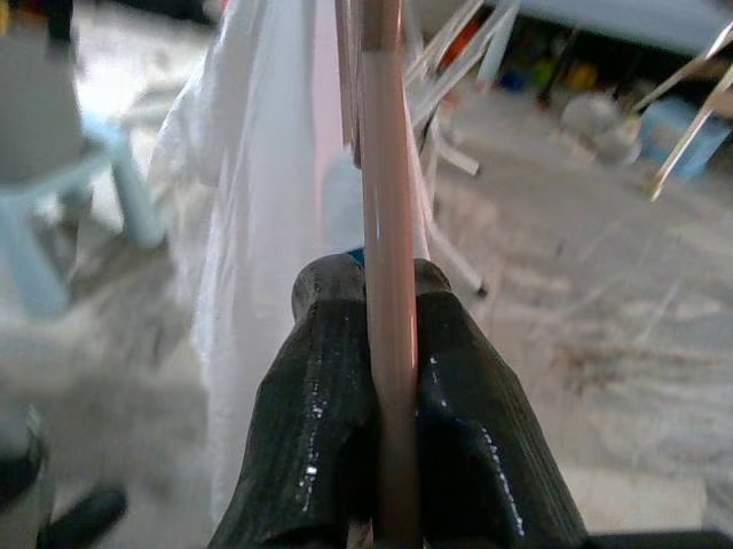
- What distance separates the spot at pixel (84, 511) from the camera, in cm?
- 77.0cm
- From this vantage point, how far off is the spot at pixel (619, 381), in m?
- 1.123m
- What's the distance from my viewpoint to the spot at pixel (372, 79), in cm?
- 6.4cm
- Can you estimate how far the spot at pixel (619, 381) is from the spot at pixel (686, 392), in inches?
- 7.1in
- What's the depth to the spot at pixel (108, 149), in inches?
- 37.3in
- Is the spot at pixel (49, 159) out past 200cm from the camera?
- No
